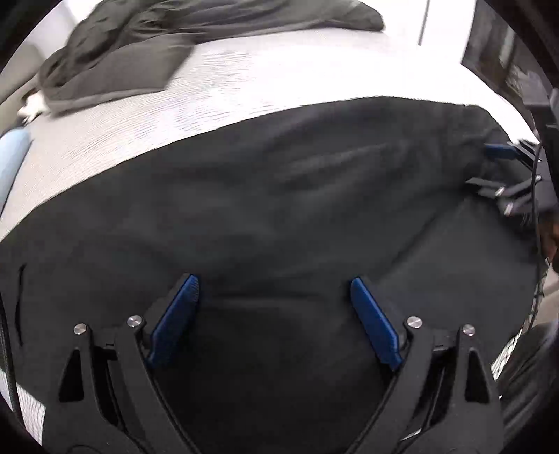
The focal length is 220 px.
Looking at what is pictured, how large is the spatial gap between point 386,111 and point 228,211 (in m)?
0.198

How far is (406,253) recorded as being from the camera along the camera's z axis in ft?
0.449

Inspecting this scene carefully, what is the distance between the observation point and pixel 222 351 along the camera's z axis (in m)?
0.126

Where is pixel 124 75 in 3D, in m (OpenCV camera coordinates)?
(-0.324, -0.319, 0.294)

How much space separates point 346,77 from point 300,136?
272 millimetres

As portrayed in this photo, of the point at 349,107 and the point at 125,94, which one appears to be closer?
the point at 349,107

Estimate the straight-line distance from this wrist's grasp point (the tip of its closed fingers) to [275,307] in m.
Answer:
0.024

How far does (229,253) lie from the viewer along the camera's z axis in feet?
0.436

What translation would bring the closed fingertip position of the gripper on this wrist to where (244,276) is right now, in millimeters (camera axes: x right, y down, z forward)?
(-19, -3, -2)

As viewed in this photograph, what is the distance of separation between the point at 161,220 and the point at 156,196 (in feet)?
0.077

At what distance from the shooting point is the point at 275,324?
0.135 meters

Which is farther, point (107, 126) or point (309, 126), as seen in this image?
point (107, 126)

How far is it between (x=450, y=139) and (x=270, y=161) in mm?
228

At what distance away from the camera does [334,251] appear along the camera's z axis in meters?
0.137

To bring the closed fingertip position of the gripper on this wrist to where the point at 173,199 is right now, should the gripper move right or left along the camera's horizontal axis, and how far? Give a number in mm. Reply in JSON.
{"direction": "left", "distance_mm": 75}

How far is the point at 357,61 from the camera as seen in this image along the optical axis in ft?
1.268

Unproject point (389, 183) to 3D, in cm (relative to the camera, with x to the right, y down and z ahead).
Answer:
(9.5, -3.4, 16.0)

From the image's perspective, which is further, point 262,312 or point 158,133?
point 158,133

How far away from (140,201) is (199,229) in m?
0.059

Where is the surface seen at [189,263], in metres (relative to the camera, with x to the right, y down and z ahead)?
(-0.055, 0.025, 0.129)

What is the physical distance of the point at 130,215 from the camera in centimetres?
14.0

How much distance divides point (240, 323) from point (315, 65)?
0.462 meters

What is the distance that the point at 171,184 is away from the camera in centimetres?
15.2

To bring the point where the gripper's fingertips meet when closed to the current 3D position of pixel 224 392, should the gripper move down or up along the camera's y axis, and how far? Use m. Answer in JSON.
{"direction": "down", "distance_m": 0.080}

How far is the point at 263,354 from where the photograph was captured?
12.6 cm
